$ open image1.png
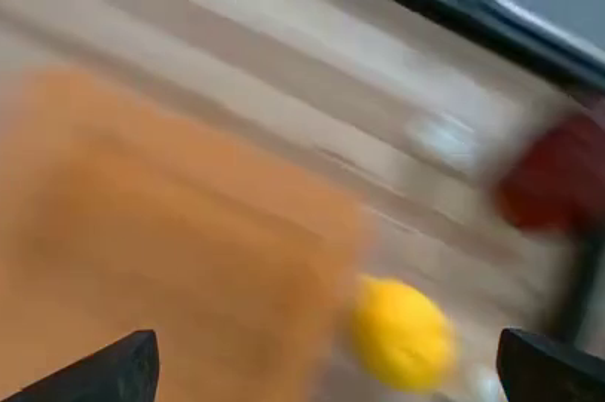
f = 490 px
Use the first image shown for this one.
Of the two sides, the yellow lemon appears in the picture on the right.
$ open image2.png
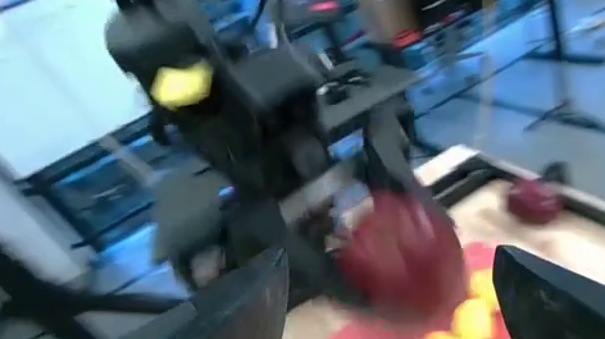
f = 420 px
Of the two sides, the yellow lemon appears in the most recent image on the right.
